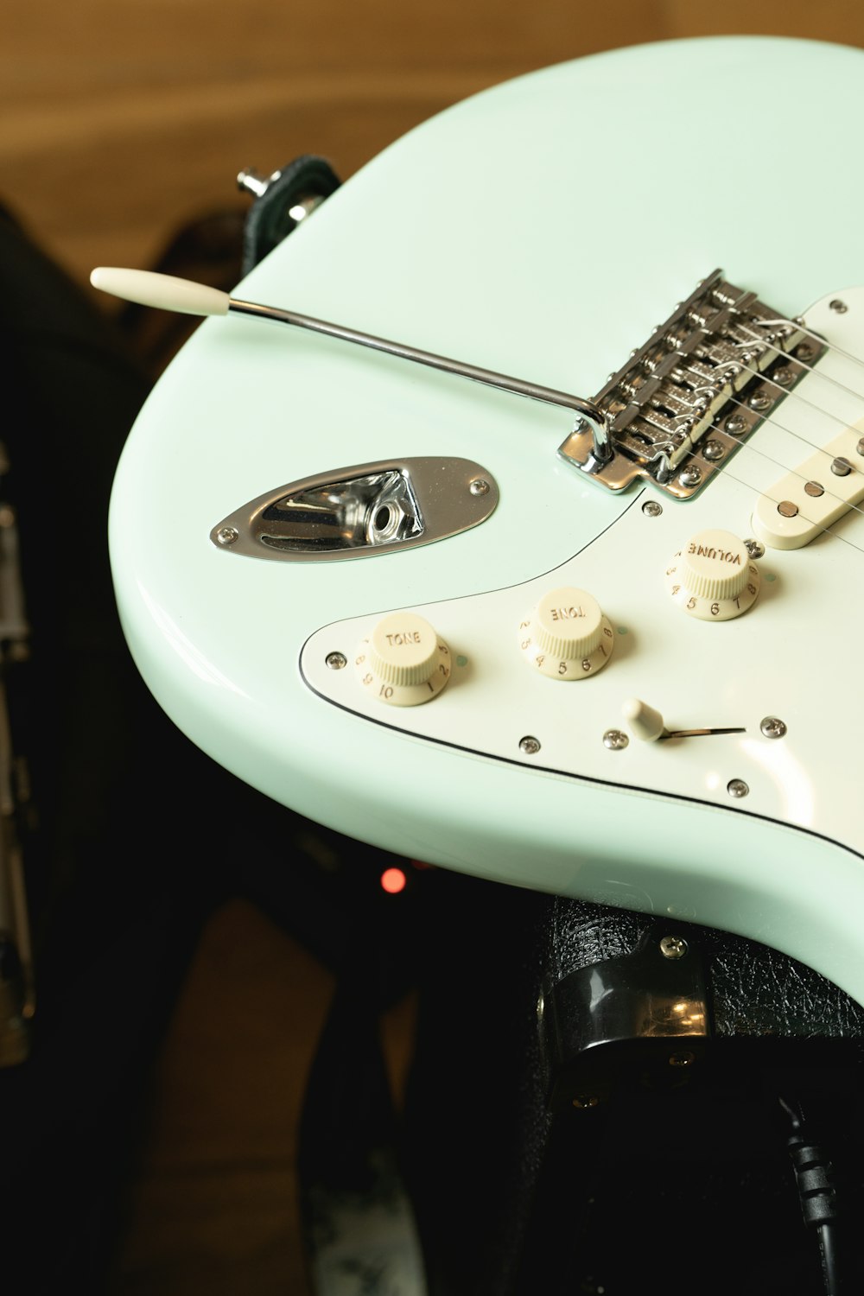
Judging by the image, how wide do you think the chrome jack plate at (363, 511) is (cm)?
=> 2.5 cm
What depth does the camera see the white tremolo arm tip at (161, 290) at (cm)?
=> It's about 54.8 cm away.
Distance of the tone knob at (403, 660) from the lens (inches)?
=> 18.7 in, roughly.
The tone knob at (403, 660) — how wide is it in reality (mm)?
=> Roughly 24 mm.
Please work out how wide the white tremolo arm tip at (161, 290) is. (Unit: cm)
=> It measures about 1.0 cm.
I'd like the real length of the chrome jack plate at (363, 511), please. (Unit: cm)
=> My estimate is 8.0 cm.
